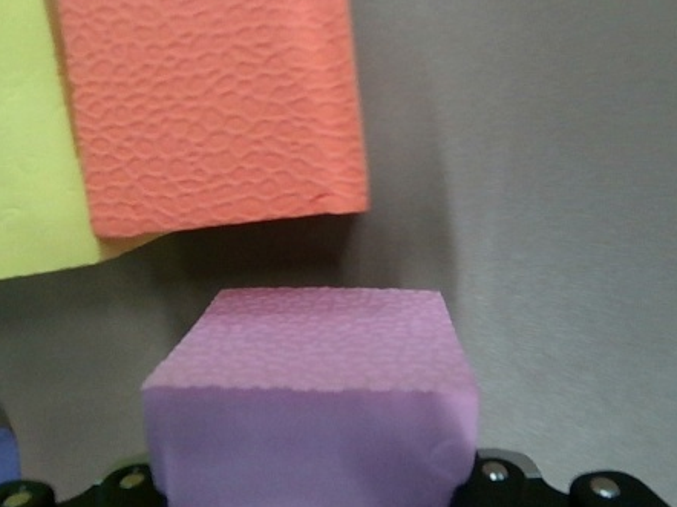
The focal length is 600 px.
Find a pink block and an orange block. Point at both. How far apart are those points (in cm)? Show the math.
Pink block: at (311, 411), depth: about 10.1 cm
Orange block: at (209, 51), depth: about 12.4 cm
Offset in the image plane: about 7.1 cm
Depth offset = 12.4 - 10.1 = 2.3 cm
Distance = sqrt(offset in the image plane^2 + depth offset^2) = sqrt(7.1^2 + 2.3^2) = 7.5 cm
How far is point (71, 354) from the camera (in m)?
0.194
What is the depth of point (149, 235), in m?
0.142
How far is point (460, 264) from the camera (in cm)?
19.1
